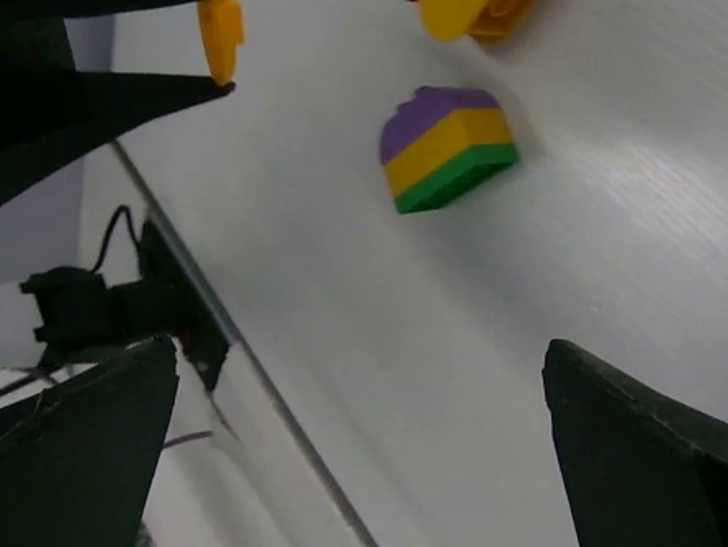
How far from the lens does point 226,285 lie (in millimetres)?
599

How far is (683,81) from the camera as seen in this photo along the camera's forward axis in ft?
0.807

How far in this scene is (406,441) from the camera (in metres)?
0.427

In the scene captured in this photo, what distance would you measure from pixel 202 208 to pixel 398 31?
0.311m

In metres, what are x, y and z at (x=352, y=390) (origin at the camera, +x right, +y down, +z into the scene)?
(-0.008, 0.085, 0.467)

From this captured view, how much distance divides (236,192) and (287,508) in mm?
282

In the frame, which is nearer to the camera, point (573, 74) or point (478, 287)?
point (573, 74)

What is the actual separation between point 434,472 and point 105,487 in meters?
0.323

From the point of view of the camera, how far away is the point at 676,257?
0.855 feet

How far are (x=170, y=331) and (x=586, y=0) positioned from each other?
0.511 m

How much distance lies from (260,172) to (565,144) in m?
0.284

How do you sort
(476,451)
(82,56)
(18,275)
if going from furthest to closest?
(18,275)
(82,56)
(476,451)

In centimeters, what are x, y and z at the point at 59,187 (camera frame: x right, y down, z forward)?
(-40.5, -11.5, 86.3)

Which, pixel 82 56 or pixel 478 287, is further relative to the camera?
pixel 82 56

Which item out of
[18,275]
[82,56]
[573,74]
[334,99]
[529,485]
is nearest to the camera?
[573,74]

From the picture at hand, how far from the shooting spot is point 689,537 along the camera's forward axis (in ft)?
0.252

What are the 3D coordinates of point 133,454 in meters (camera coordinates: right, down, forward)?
(-0.045, 0.035, 0.126)

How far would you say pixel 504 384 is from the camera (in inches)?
13.75

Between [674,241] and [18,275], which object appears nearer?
[674,241]

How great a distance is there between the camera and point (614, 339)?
291 millimetres

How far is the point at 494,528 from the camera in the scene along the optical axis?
14.81 inches

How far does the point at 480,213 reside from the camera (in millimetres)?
342

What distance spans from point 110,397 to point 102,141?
0.182 metres
